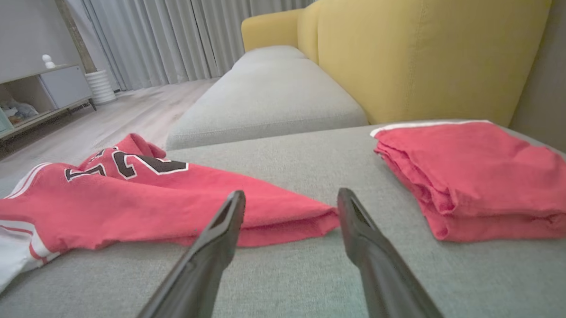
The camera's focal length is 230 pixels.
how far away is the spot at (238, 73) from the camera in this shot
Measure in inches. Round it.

~46 inches

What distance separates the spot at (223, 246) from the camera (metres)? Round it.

~0.08 metres

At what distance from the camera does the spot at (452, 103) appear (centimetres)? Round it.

~51 centimetres

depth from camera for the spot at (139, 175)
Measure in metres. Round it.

~0.25 metres

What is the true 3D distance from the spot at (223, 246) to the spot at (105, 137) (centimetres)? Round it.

~211 centimetres

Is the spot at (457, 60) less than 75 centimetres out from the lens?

yes

